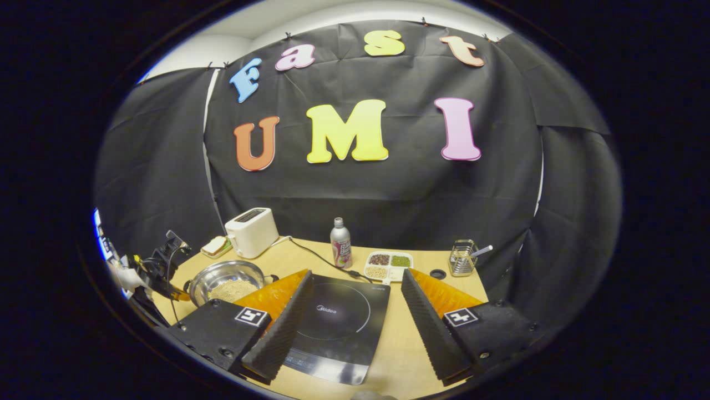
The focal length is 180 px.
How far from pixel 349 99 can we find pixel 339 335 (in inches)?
35.47

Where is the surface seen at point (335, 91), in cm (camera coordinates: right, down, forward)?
(-9.5, -58.0, 65.1)

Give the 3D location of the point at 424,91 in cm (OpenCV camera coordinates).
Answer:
(28.1, -53.3, 55.5)

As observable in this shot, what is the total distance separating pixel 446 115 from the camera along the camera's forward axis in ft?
1.81

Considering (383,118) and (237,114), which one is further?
(237,114)

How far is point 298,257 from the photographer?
2.131 feet

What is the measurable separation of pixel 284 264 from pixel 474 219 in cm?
80.0

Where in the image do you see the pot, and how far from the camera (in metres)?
(227,280), 0.430 metres

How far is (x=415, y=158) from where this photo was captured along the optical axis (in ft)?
2.13

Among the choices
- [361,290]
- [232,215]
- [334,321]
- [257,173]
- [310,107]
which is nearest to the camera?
[334,321]

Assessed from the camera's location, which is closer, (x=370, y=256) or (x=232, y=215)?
(x=370, y=256)

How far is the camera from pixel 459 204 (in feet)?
2.13

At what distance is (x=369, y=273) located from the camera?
0.53 m

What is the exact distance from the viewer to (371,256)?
24.43 inches

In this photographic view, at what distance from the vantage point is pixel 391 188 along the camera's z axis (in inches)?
27.93

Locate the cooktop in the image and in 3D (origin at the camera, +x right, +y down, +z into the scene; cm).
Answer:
[338,325], at (-3.8, 28.8, 30.0)

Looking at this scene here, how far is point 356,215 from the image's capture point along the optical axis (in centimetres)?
78.5

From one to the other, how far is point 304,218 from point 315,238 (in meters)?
0.13

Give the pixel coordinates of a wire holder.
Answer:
(462, 258)

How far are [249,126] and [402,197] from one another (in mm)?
882
